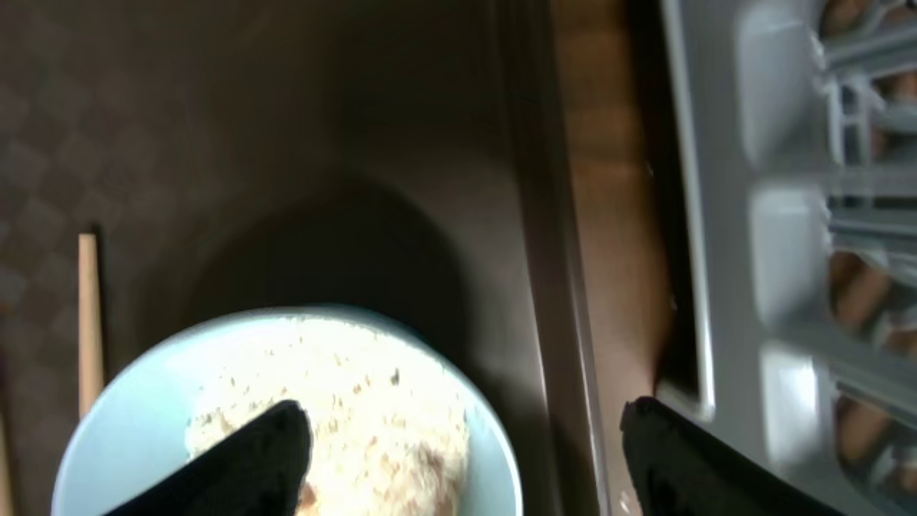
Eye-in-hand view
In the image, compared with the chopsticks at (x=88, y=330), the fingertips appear lower.
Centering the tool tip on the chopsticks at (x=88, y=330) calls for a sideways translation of 12.4 cm left.
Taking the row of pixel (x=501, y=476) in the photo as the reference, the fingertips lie above it.
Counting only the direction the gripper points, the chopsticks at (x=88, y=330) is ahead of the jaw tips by 5.6 cm.
